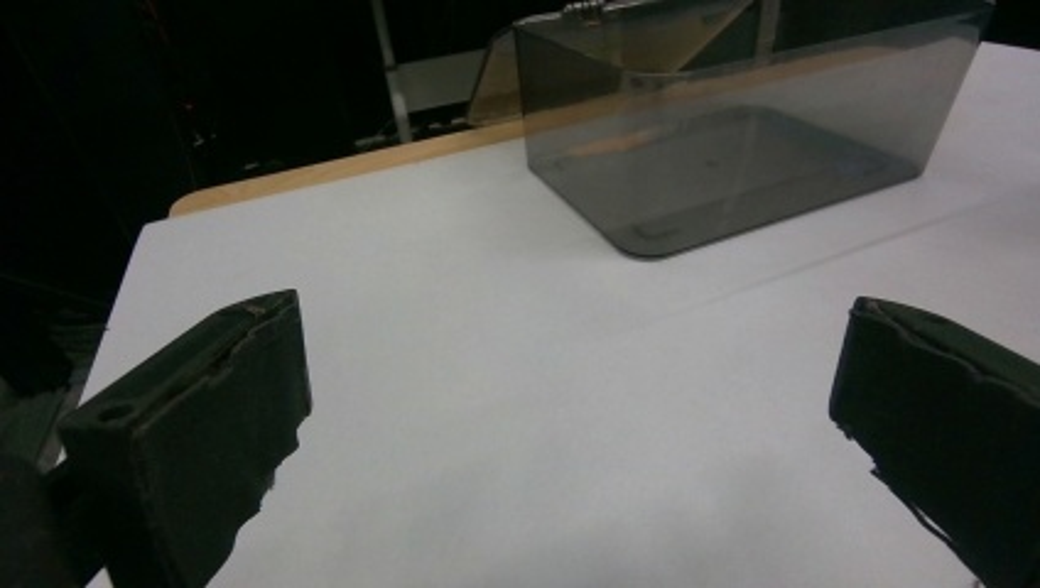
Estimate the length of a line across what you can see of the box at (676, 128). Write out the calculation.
Actual size ≈ 25.4 cm
Opposite edges: (526, 128), (940, 128)
Size in pixels = 940 − 526 = 414 px
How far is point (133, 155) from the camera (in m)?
1.251
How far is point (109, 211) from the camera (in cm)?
128.5
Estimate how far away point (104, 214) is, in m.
1.284
